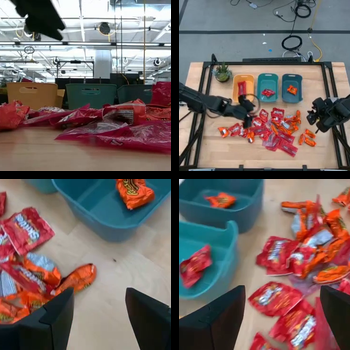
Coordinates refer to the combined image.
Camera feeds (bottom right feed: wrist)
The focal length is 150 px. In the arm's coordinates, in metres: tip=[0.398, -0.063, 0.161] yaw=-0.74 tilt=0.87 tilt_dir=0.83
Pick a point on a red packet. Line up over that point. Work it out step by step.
Red packet: pixel (194, 266)
Where the gripper would land: (279, 327)
Gap right in the image ≈ -0.157 m
Gap up in the image ≈ 0.105 m
Image right, in the arm's axes = (cos(yaw), sin(yaw)) = (cos(-0.74), sin(-0.74)) = (0.738, -0.674)
Image up, in the arm's axes = (-sin(yaw), cos(yaw)) = (0.674, 0.738)
Move = gap right × image right + gap up × image up = -0.157 × (0.738, -0.674) + 0.105 × (0.674, 0.738) = (-0.045, 0.183) m
New position = tip + move = (0.398, -0.063) + (-0.045, 0.183) = (0.353, 0.120) m
Distance to move = √((-0.045)² + 0.183²) = 0.188 m
Already lined up (within 0.02 m)? 0.188 ≥ 0.02, so no
